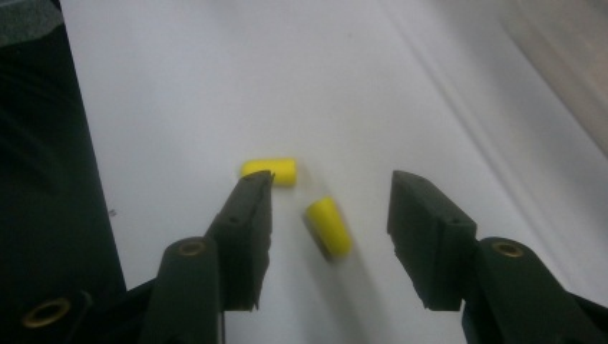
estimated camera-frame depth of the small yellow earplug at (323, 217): 13.6 centimetres.
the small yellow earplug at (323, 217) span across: 1.1 centimetres.
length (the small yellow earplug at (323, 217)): 2.6 centimetres.
